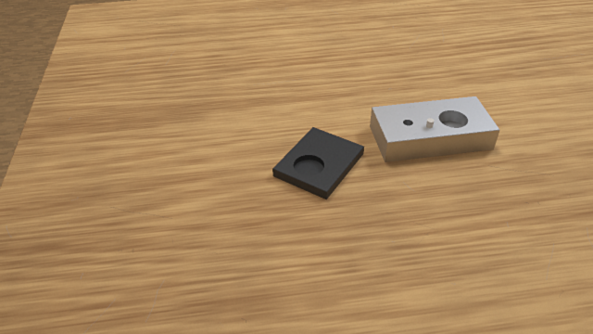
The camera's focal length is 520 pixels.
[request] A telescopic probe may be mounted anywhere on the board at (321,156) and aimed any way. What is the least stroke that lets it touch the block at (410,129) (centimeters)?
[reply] 2 centimetres
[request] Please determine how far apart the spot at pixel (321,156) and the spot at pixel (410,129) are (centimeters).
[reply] 9 centimetres
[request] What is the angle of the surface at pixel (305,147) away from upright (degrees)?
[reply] 90°
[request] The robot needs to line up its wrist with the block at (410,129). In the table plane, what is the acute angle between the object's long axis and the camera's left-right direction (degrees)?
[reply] 9°
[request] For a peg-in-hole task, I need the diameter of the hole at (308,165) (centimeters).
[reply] 3 centimetres
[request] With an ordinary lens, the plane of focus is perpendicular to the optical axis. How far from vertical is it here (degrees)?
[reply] 43°
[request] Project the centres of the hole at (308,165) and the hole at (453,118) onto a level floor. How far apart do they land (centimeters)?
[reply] 16 centimetres
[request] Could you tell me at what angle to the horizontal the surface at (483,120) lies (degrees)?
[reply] 0°
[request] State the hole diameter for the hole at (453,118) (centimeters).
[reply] 3 centimetres
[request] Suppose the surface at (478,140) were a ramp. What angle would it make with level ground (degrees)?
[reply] 90°
